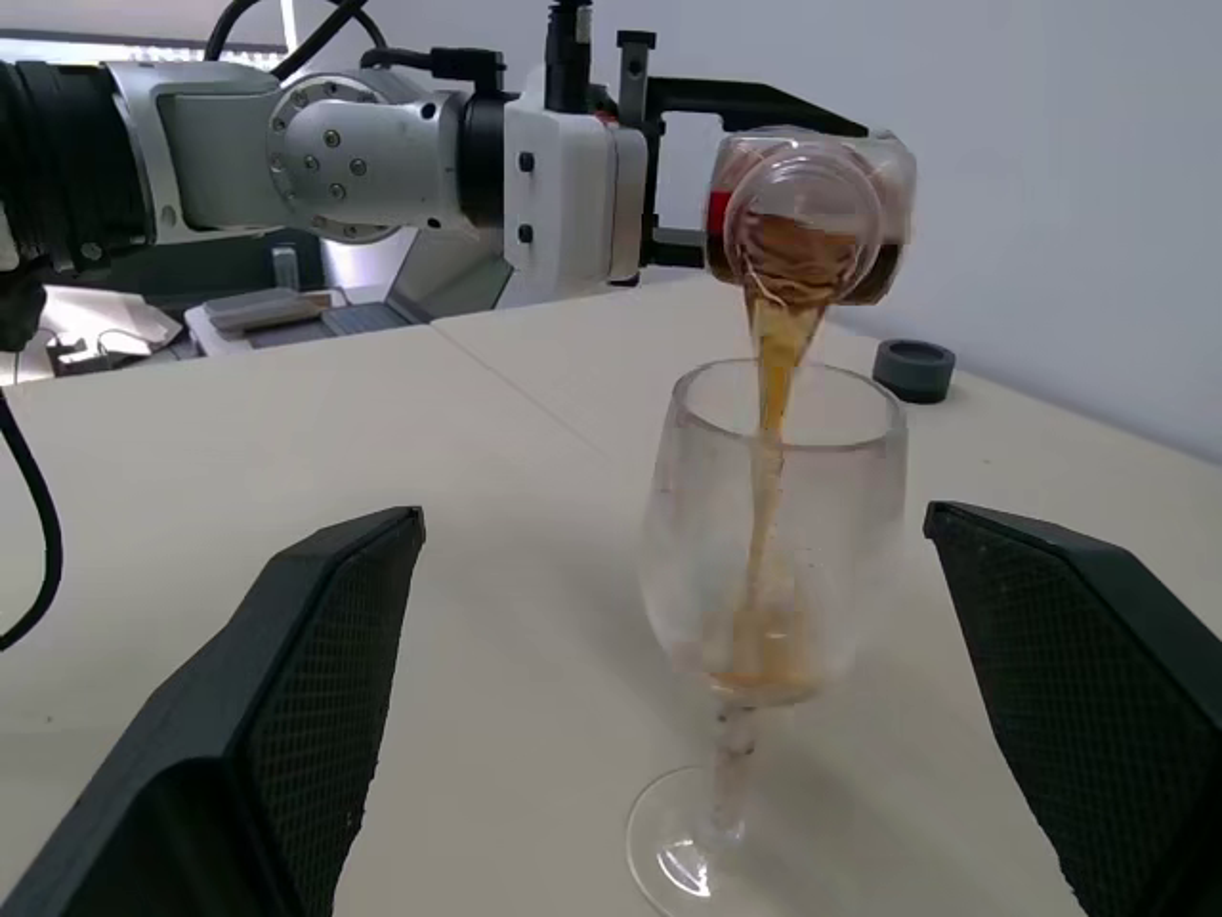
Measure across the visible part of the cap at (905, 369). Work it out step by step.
True size: about 6.4 cm
Edge pixels: (874, 361), (949, 380)
Size in pixels = sqrt((949 - 874)^2 + (380 - 361)^2) = 77 px
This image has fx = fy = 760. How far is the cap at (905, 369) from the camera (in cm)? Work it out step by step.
Depth = focal length * true size / size in pixels = 760 * 6.4 / 77 = 63.2 cm
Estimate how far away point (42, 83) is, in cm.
23.2
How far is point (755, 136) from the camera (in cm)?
20.1
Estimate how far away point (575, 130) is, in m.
0.218
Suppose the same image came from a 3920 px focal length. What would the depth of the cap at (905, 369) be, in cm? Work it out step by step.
Depth = focal length * true size / size in pixels = 3920 * 6.4 / 77 = 325.8 cm
